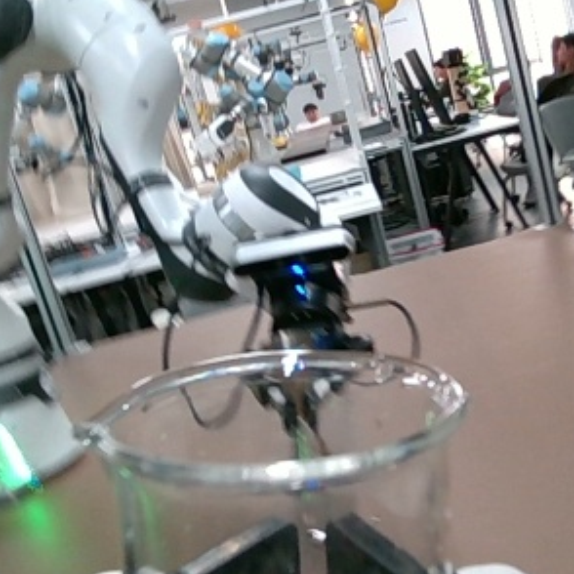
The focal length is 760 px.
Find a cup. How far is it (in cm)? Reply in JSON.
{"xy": [280, 475], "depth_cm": 9.4}
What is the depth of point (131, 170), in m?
0.79
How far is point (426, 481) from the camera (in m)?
0.10
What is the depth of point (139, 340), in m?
1.68
